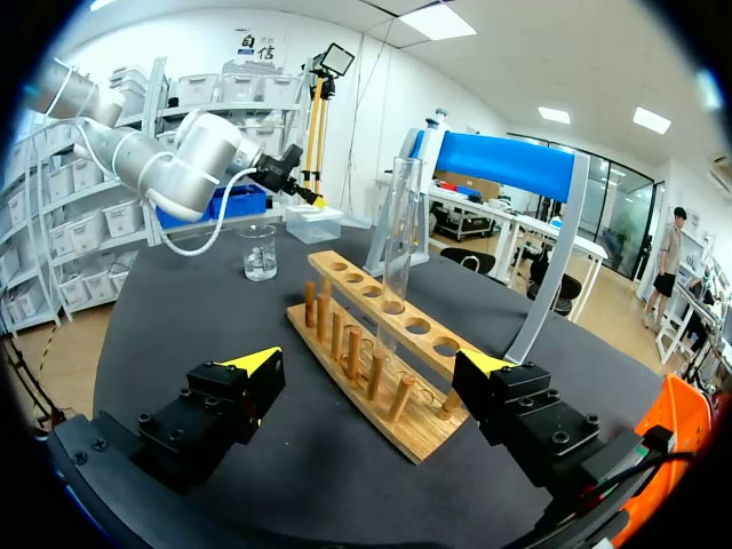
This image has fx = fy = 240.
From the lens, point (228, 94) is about 114.1 centimeters away.
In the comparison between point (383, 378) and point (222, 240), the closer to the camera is point (383, 378).
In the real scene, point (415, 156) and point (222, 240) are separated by 49.6 centimeters, point to point.
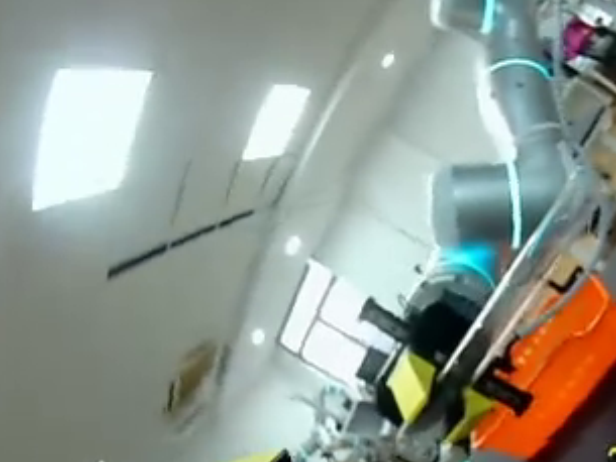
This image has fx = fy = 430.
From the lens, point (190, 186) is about 289.4 centimeters away.
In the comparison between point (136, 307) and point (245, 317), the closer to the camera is point (136, 307).
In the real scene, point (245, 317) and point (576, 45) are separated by 485.6 centimeters, point to point.
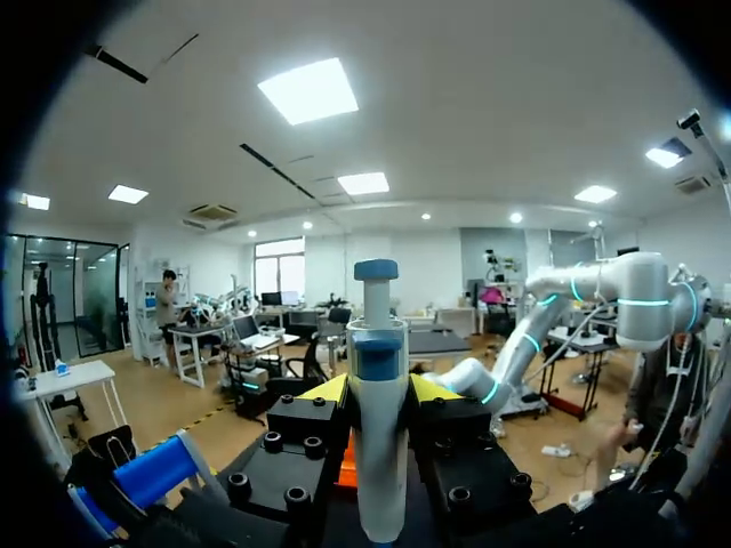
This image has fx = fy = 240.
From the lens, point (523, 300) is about 201.9 centimeters away.
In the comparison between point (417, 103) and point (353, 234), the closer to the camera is point (417, 103).
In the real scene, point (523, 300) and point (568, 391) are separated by 134.5 centimeters, point to point.
